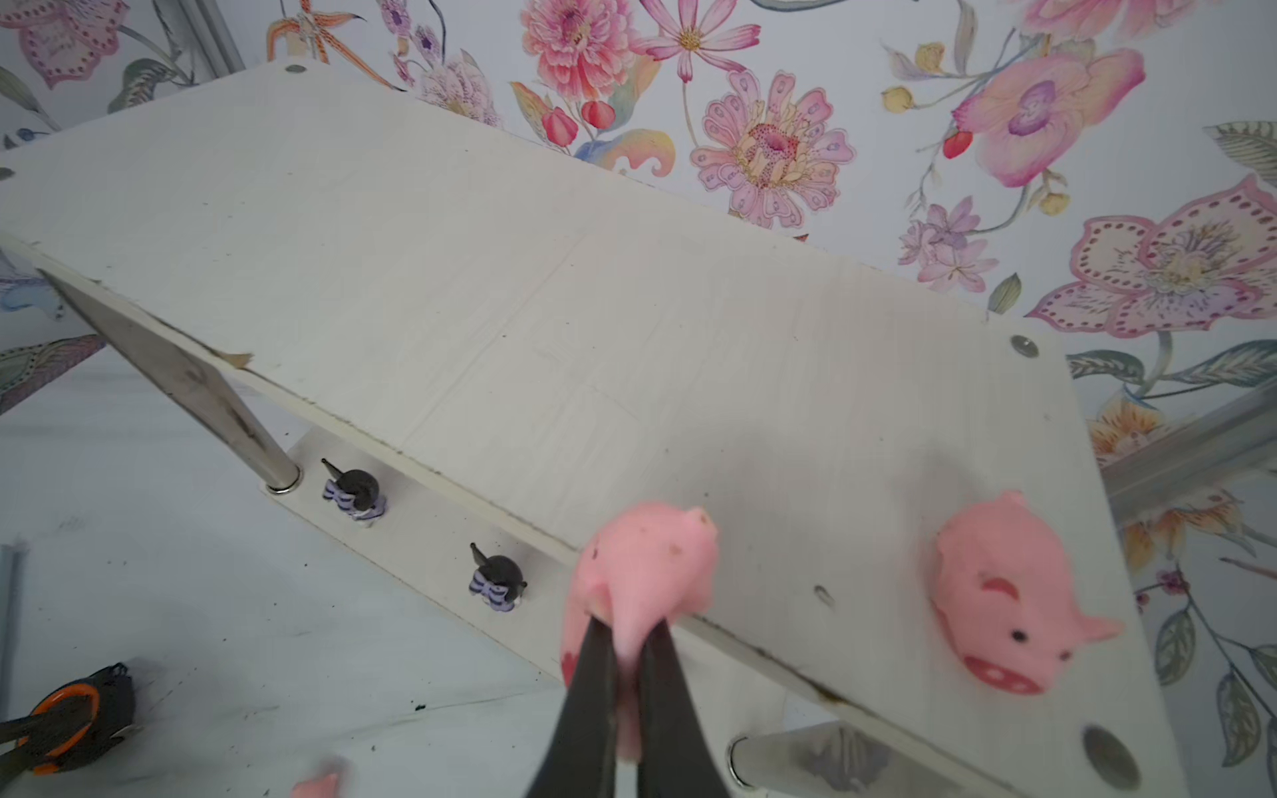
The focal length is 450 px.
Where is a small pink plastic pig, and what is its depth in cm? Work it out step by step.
Position in the image: (1017, 627)
Edges: (948, 641), (1066, 554)
Size in pixels = √((1066 - 948)² + (641 - 554)²) = 147 px
Physical size ≈ 3.9 cm
Distance from the camera = focal length × physical size / size in pixels = 450 × 3.9 / 147 = 11.9 cm
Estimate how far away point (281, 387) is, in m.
0.157
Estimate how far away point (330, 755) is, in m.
0.362
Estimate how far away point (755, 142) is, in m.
0.441
